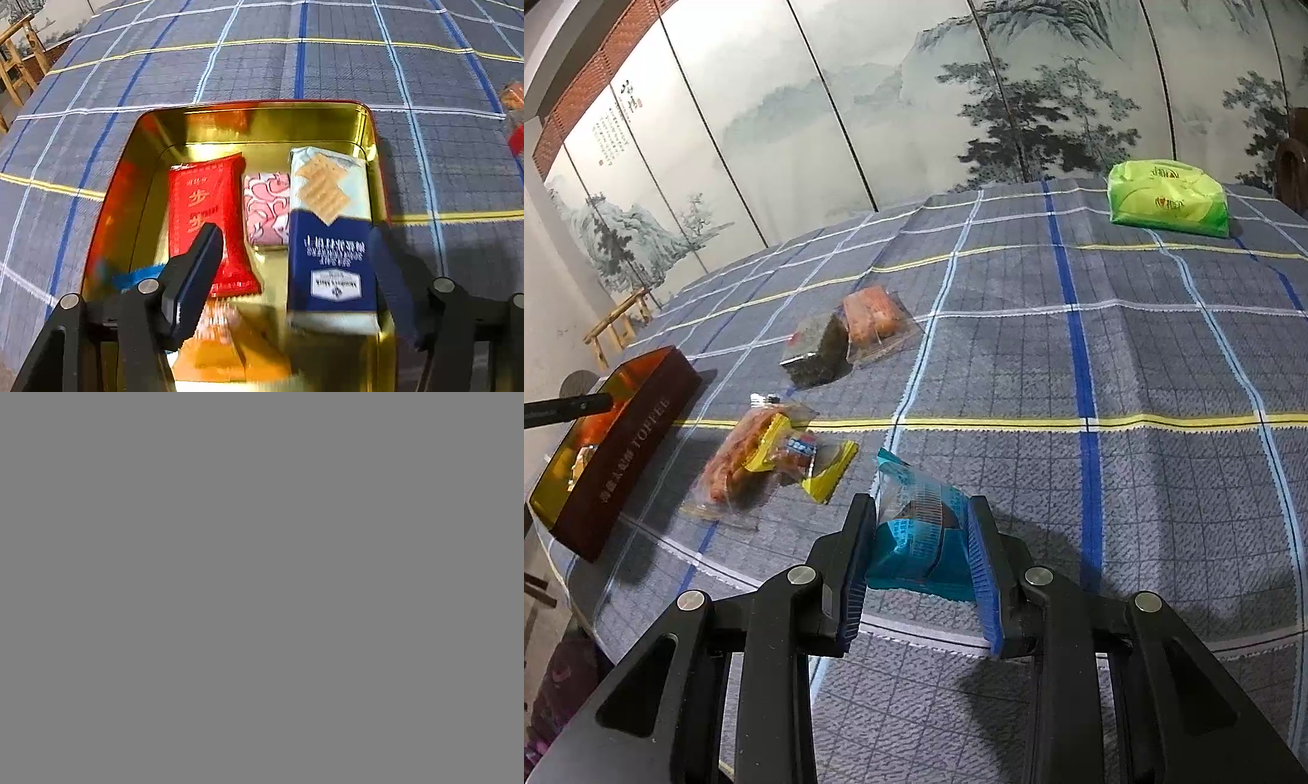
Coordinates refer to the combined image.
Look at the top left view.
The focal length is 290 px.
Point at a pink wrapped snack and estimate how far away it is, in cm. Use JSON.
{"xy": [266, 209], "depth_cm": 17.7}
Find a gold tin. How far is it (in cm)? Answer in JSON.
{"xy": [262, 117], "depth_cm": 21.1}
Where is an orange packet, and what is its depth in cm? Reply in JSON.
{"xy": [229, 352], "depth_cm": 12.4}
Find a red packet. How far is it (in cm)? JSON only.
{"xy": [205, 211], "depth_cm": 19.0}
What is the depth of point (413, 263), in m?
0.084
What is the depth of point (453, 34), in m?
0.330
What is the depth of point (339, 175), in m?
0.190
